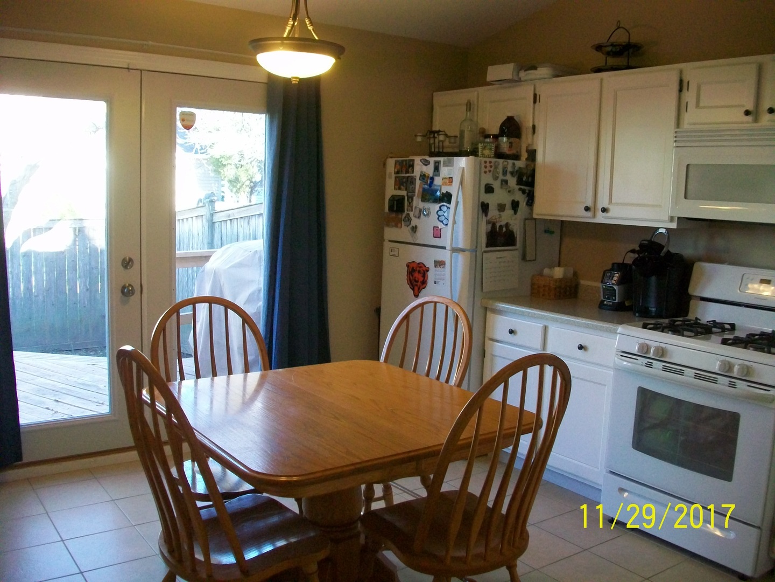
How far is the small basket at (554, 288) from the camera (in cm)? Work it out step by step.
Edges: (530, 285), (578, 289)
Actual size ≈ 27.6 cm
Size in the image = √((578 − 530)² + (289 − 285)²) = 48 px
Focal length ≈ 720 px
Depth = focal length × actual size ÷ size in the image = 720 × 27.6 ÷ 48 = 414.0 cm
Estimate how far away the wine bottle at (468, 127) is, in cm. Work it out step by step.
Edges: (470, 100), (466, 156)
Actual size ≈ 31.8 cm
Size in the image = √((470 − 466)² + (156 − 100)²) = 56 px
Depth = focal length × actual size ÷ size in the image = 720 × 31.8 ÷ 56 = 408.9 cm
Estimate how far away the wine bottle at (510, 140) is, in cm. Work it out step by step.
Edges: (512, 115), (508, 159)
Actual size ≈ 23.8 cm
Size in the image = √((512 − 508)² + (159 − 115)²) = 44 px
Depth = focal length × actual size ÷ size in the image = 720 × 23.8 ÷ 44 = 389.5 cm
